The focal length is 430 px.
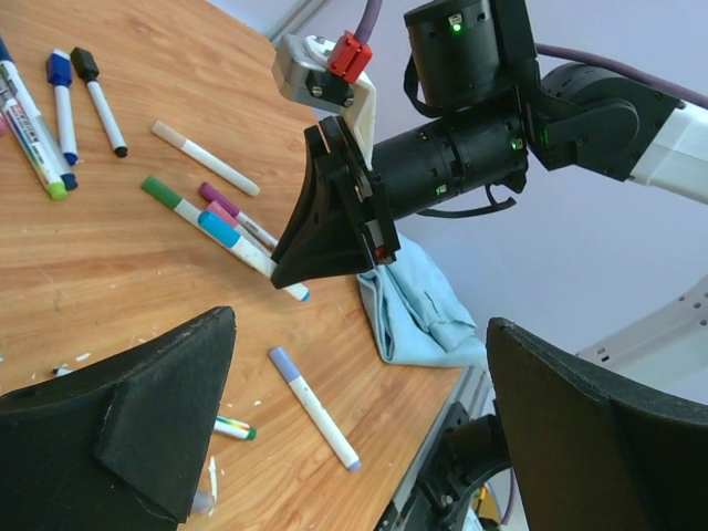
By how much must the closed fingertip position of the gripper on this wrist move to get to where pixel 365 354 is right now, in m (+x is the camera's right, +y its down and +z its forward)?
(0.006, 0.077, 0.340)

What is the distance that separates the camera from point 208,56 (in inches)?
22.59

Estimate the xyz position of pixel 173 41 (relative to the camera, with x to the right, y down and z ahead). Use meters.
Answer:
(-0.227, -0.275, 0.516)

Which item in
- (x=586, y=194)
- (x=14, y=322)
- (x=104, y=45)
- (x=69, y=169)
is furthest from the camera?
(x=586, y=194)

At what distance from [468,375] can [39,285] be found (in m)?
0.626

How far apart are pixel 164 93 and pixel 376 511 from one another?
0.451 meters

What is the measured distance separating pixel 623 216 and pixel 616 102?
0.510 m

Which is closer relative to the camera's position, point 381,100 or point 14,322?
point 14,322

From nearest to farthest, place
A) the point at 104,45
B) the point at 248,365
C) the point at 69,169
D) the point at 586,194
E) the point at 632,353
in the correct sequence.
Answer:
the point at 69,169 < the point at 248,365 < the point at 632,353 < the point at 104,45 < the point at 586,194

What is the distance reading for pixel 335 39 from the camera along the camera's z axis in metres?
0.836

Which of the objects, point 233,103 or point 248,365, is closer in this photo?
point 248,365

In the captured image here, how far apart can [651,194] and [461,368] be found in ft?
1.331

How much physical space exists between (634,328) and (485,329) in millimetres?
426

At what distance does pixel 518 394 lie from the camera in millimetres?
117

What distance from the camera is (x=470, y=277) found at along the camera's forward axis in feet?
2.613

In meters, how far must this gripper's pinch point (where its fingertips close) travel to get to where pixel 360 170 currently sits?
0.140

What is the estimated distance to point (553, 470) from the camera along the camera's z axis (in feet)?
0.312

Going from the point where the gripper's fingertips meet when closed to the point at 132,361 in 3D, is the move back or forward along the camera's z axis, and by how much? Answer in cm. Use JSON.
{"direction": "back", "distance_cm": 5.4}

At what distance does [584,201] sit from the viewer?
2.322ft

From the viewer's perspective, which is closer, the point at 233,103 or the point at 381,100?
the point at 233,103

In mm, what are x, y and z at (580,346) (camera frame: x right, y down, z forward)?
(378, 133, 739)

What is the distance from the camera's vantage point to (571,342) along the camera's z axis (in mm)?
744

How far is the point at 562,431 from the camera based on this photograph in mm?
91

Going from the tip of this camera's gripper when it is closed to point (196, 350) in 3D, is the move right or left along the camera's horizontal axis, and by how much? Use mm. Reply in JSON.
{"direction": "left", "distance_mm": 44}

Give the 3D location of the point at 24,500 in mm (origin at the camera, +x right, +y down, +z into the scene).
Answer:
(-49, 34, 62)

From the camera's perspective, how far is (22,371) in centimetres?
21.2

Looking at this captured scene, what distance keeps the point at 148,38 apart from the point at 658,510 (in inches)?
22.77
